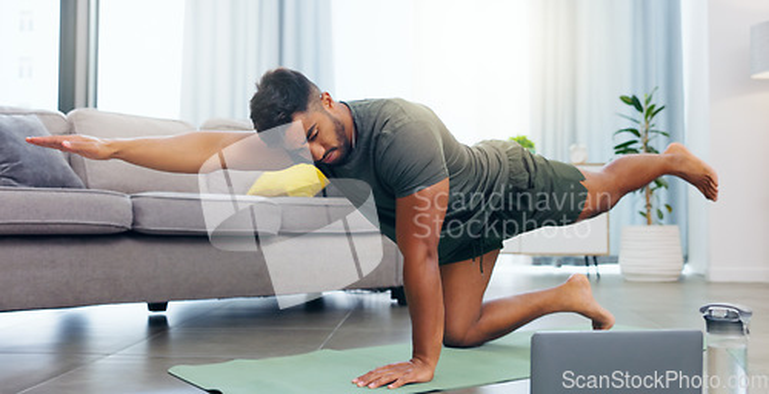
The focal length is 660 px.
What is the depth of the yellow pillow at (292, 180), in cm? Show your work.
Edges: (253, 182), (328, 182)
Actual size ≈ 31.3 cm
Apparent size = 328 - 253 = 75 px
Depth = focal length · actual size / apparent size = 660 · 31.3 / 75 = 275.4 cm
